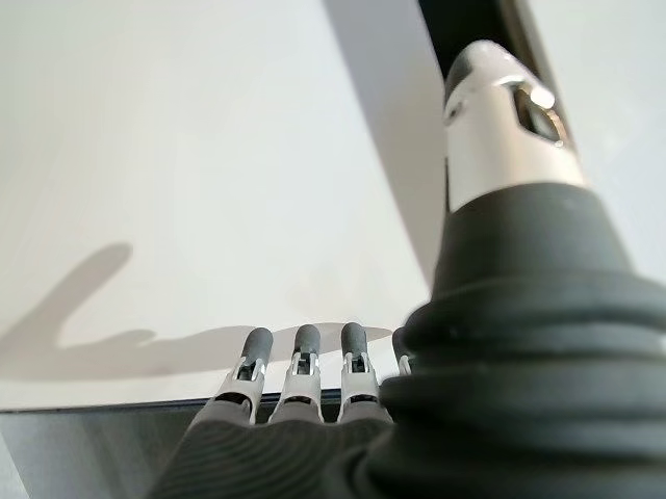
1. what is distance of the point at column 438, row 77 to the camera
~13.8 cm.
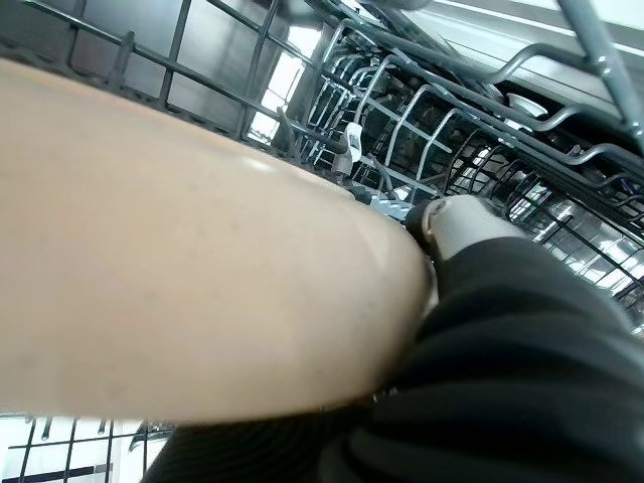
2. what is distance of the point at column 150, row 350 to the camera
~4.8 cm.
